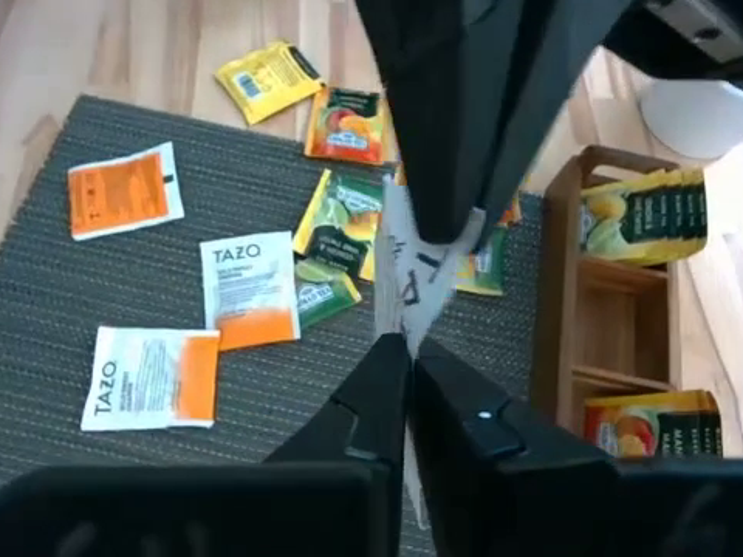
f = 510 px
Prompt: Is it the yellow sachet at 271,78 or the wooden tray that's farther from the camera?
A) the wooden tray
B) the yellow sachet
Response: B)

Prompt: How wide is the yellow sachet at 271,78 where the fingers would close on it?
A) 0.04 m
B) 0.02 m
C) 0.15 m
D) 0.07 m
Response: D)

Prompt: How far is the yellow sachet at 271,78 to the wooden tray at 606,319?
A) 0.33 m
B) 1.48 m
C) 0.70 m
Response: A)

